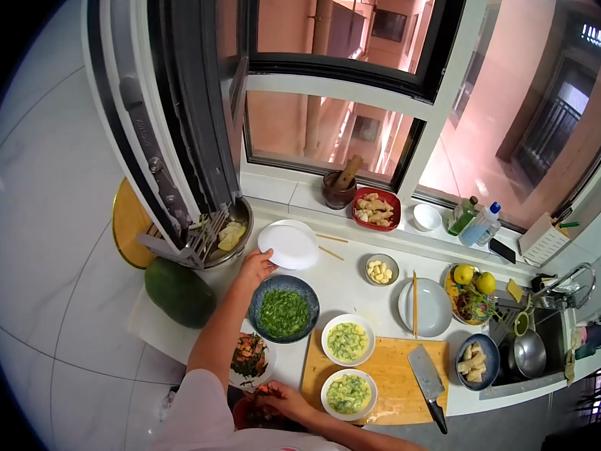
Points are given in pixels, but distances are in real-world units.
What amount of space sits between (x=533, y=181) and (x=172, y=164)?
6.662ft

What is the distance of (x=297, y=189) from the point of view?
857 millimetres

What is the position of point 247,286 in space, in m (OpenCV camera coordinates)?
(-0.129, 0.144, 0.534)

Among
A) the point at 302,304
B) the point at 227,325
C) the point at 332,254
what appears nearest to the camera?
the point at 227,325

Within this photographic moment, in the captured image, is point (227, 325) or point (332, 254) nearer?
point (227, 325)

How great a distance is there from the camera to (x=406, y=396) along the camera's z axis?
470 millimetres

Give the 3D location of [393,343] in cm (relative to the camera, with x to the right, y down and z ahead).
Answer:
(26.6, 35.0, 57.5)

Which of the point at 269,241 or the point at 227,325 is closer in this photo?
the point at 227,325

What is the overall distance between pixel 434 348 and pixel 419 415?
0.749 ft

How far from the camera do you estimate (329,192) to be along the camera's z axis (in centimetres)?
76.3

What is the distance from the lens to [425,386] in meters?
0.478

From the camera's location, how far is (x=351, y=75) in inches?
20.77

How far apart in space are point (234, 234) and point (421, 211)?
0.641 metres

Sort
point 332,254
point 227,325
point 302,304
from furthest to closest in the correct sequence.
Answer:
point 332,254
point 302,304
point 227,325

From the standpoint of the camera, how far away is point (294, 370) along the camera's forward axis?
0.544m

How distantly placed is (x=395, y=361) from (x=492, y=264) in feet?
1.883

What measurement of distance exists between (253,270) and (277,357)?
246 mm

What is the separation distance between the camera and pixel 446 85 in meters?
0.429

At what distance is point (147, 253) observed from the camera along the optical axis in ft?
1.917

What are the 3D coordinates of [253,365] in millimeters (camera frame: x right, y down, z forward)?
(-144, 382, 548)

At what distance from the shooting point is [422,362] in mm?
533

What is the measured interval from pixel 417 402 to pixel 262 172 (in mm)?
975
